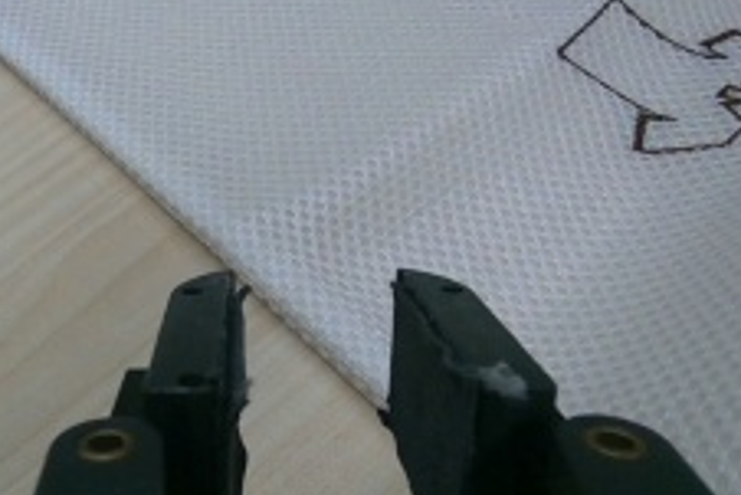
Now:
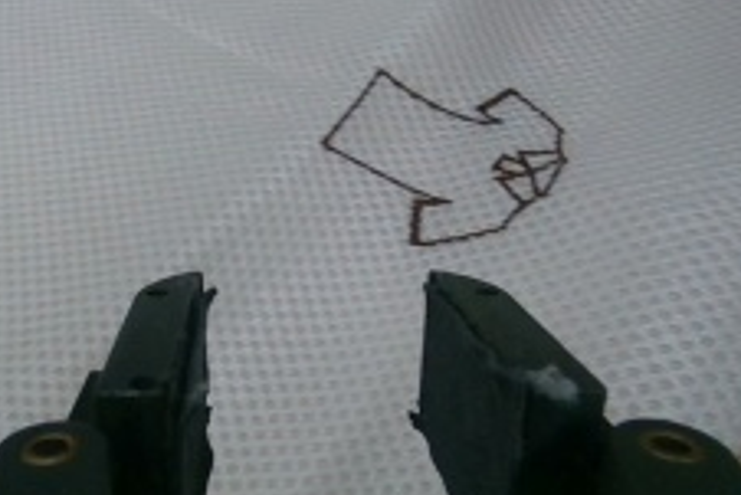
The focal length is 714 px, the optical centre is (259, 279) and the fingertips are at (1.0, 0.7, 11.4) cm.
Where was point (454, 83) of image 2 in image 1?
[682, 17]
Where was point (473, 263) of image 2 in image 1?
[698, 170]
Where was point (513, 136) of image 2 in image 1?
[738, 69]
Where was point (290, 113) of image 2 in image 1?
[526, 22]
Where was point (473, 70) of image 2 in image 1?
[701, 8]
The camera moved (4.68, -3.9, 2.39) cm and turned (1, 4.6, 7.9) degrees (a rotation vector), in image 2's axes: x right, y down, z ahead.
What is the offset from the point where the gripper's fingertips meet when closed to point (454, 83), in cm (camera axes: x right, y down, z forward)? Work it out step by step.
In image 1: (682, 17)
Lens distortion: small
With the camera's turn undone = (682, 17) rotated by (-1, -4.6, -7.9) degrees = (569, -8)
Disparity in x = 569 − 454 = 115 px
Pixels from centre = 569 − 259 = 310 px
Depth = (focal length × move right − pixels from centre × move ahead) ÷ disparity = (714 × 4.68 − 310 × 2.39) ÷ 115 = (3341.52 − 740.9) ÷ 115 = 2600.62 ÷ 115 = 22.6 cm
Right of the camera = (x − centre x) × depth ÷ focal length = (454 − 259) × 22.6 ÷ 714 = 6.2 cm
Down from the camera = (y − centre y) × depth ÷ focal length = (83 − 279) × 22.6 ÷ 714 = -6.2 cm
From the fingertips = (right, down, depth) − fingertips = (6.2, -6.2, 22.6) − (1.0, 0.7, 11.4) = (5.2, -6.9, 11.2) cm
Between the fingers? no
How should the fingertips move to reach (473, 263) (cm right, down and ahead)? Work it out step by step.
In image 1: (698, 170)
Lens distortion: small
With the camera's turn undone = (698, 170) rotated by (-1, -4.6, -7.9) degrees = (604, 134)
Disparity in x = 604 − 473 = 131 px
Pixels from centre = 604 − 259 = 345 px
Depth = (focal length × move right − pixels from centre × move ahead) ÷ disparity = (714 × 4.68 − 345 × 2.39) ÷ 131 = (3341.52 − 824.55) ÷ 131 = 2516.97 ÷ 131 = 19.2 cm
Right of the camera = (x − centre x) × depth ÷ focal length = (473 − 259) × 19.2 ÷ 714 = 5.8 cm
Down from the camera = (y − centre y) × depth ÷ focal length = (263 − 279) × 19.2 ÷ 714 = -0.4 cm
From the fingertips = (right, down, depth) − fingertips = (5.8, -0.4, 19.2) − (1.0, 0.7, 11.4) = (4.8, -1.1, 7.8) cm
Between the fingers? no
